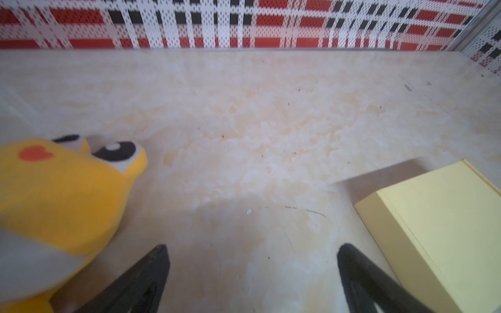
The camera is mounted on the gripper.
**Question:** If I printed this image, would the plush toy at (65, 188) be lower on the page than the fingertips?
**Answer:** no

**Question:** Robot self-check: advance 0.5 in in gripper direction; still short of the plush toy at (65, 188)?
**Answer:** yes

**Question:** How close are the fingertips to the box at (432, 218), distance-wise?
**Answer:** roughly 7.3 in

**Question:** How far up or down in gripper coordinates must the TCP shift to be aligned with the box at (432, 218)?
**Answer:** 1.5 in down

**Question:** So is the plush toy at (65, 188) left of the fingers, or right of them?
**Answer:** left

